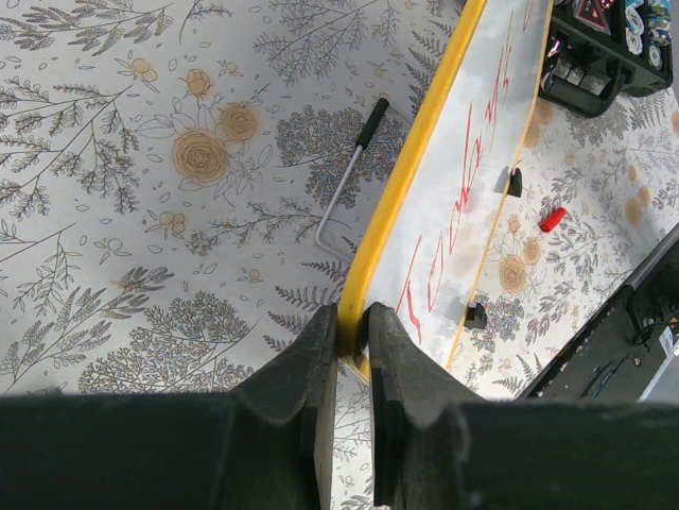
> Trimming the picture from its left side, which would disappear sooner: the black handle at (x=377, y=114) or the red marker at (x=555, y=218)?
the black handle
> If the robot exchanged the positions of the black handle at (x=377, y=114) and the red marker at (x=555, y=218), would the black handle at (x=377, y=114) appear on the left or right of the red marker at (x=555, y=218)?
right
